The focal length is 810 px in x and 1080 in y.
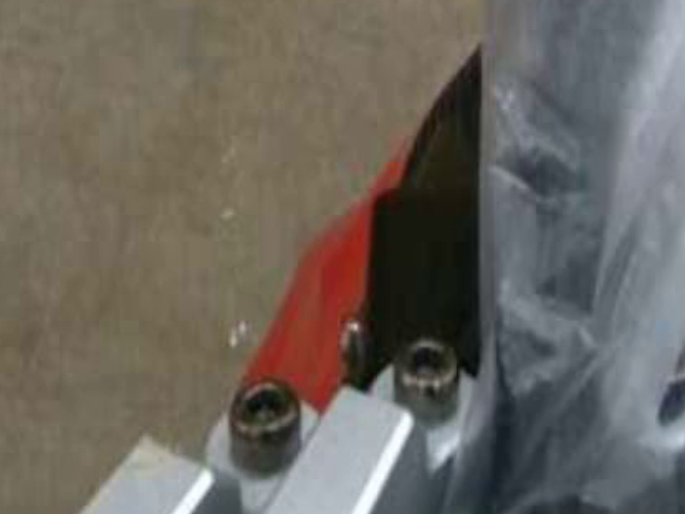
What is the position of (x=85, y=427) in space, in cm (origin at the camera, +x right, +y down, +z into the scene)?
(-16.9, 8.3, 55.6)

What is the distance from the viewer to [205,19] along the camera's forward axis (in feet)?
2.39

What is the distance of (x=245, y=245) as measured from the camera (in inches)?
24.93

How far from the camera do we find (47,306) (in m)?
0.59

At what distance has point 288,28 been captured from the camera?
2.426ft

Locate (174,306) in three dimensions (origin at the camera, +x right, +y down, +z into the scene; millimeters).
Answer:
(-121, 26, 602)

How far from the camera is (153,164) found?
2.142 ft

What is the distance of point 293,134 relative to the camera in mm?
687

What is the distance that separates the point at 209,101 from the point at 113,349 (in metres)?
0.19

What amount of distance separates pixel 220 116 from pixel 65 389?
0.21 meters

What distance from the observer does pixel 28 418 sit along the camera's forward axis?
0.55 meters

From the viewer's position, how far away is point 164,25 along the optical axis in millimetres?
719

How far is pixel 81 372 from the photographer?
0.57 metres

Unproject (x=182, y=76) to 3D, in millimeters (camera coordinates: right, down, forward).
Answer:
(-136, -117, 696)
